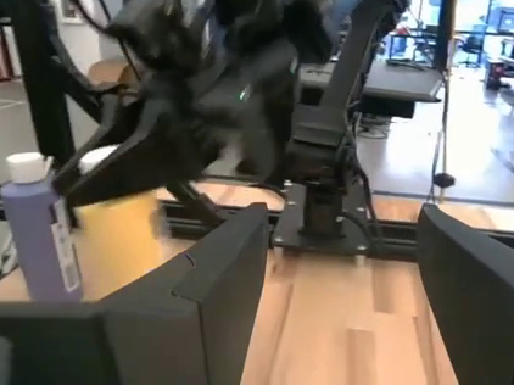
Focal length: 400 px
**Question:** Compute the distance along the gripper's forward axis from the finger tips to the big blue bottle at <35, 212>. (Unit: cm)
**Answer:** About 23.4 cm.

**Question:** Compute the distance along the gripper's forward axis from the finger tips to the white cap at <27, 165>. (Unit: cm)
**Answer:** About 24.7 cm.

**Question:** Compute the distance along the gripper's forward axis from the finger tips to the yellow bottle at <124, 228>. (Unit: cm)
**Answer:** About 15.0 cm.

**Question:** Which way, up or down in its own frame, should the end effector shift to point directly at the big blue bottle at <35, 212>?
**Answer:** In the gripper's own frame, pointing straight at the big blue bottle at <35, 212> requires the gripper to move down.

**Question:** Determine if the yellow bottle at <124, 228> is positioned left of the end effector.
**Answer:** yes

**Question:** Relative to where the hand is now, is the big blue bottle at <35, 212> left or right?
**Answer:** The answer is left.

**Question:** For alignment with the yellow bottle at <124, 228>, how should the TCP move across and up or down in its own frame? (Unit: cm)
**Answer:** The in-plane displacement from the gripper axis to the yellow bottle at <124, 228> amounts to 14.2 cm to the left and 8.2 cm down.

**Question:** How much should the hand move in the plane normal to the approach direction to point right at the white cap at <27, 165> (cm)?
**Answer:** Aligning the claw with the white cap at <27, 165> in the end effector's frame takes 27.5 cm to the left and 7.0 cm down.

